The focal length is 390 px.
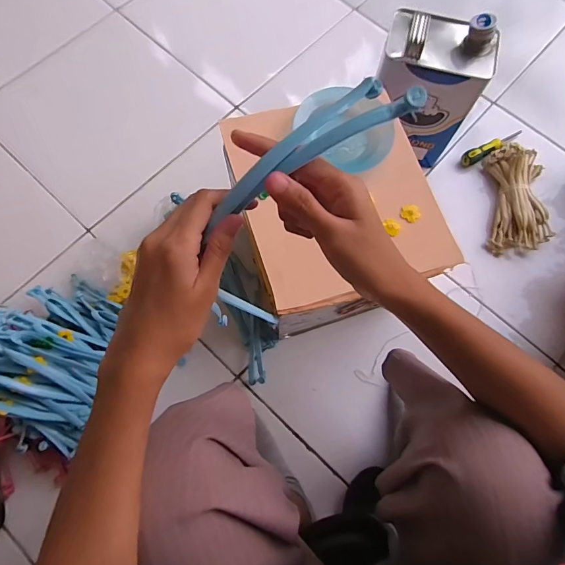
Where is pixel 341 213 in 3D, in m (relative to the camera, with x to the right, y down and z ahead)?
(0.036, -0.043, 0.236)

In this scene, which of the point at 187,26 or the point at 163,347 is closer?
the point at 163,347

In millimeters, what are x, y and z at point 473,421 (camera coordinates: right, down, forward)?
(144, 105, 292)

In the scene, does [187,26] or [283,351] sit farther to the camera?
[187,26]

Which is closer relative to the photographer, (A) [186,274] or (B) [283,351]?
(A) [186,274]

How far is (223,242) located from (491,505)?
24.5 centimetres

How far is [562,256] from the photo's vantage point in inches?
33.20

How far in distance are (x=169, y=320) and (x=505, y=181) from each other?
2.386ft

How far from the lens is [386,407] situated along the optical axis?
0.646m

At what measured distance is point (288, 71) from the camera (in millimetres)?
1064

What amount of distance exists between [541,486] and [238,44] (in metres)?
1.240

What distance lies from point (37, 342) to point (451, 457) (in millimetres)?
552

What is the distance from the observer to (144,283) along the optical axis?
0.247m

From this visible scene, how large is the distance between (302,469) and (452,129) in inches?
24.86

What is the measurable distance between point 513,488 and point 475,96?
56.0cm

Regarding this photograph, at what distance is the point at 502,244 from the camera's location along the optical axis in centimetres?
70.5

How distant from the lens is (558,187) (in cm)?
83.7

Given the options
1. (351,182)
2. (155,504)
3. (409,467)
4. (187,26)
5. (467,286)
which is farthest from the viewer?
(187,26)

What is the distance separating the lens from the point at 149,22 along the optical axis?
1134mm

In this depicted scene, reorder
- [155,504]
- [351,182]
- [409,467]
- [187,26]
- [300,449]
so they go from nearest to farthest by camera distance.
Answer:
[351,182]
[155,504]
[409,467]
[300,449]
[187,26]

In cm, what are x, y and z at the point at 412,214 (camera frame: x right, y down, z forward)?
(16.4, -8.6, 48.4)

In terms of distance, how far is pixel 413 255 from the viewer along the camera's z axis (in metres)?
0.468

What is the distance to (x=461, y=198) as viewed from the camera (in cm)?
78.7
